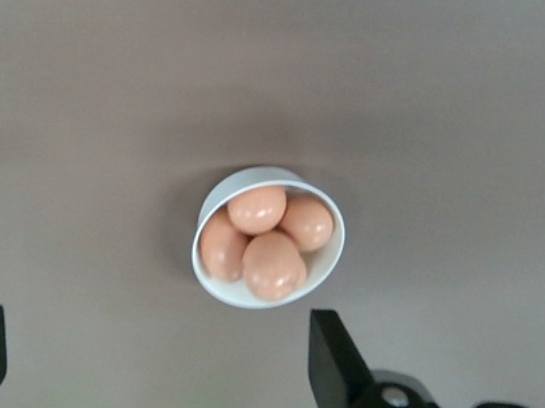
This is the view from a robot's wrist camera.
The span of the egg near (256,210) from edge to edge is 3.1 centimeters.
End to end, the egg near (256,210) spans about 4.4 centimeters.
